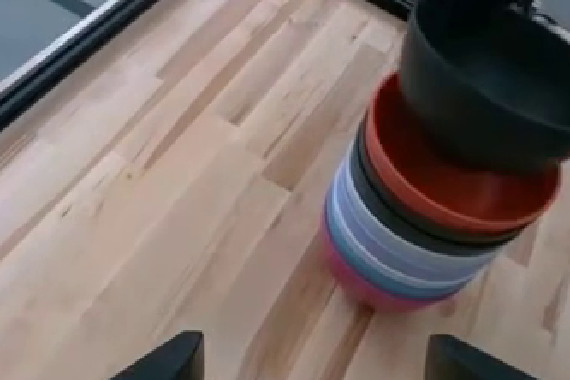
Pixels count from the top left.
The arm brings its fingertips to the top black bowl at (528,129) by translating the gripper 5 inches to the right, 1 inch up and 9 inches forward.
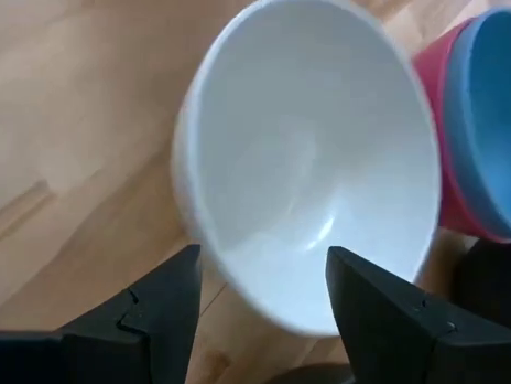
The arm brings its fingertips to the white bowl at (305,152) by translating the gripper 1 inch to the right, 0 inches up and 5 inches forward.
